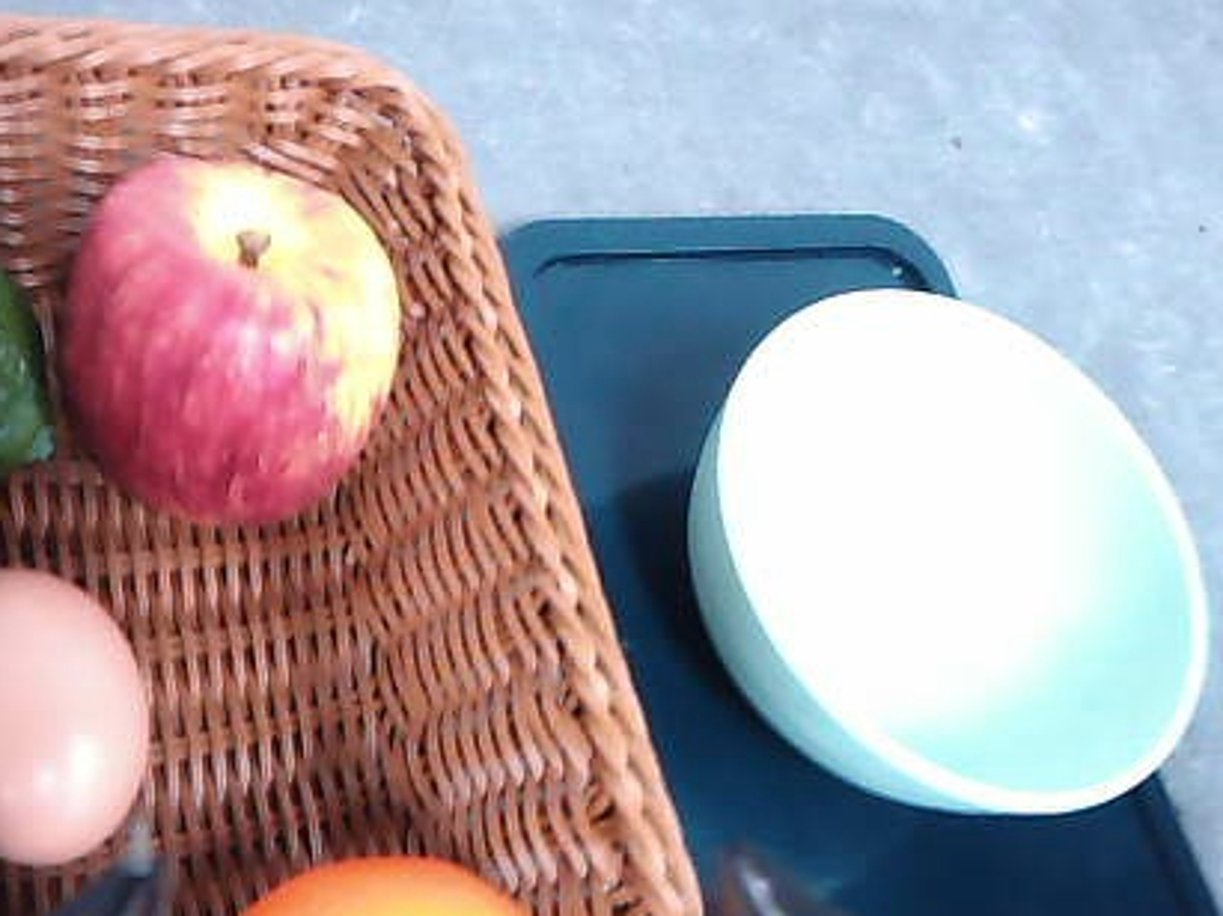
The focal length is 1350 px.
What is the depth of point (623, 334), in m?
0.400
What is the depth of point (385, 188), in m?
0.328
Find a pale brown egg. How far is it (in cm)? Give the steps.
Location: (28, 685)
Endpoints: (28, 572), (28, 863)
Size in the image = 863 - 572 = 291 px
True size ~ 5.6 cm
Depth = focal length * true size / size in the image = 1350 * 5.6 / 291 = 26.0 cm
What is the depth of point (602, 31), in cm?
45.3
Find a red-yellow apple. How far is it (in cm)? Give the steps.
Location: (230, 337)
Endpoints: (176, 510), (277, 173)
Size in the image = sqrt((277 - 176)**2 + (510 - 173)**2) = 352 px
True size ~ 7.5 cm
Depth = focal length * true size / size in the image = 1350 * 7.5 / 352 = 28.8 cm
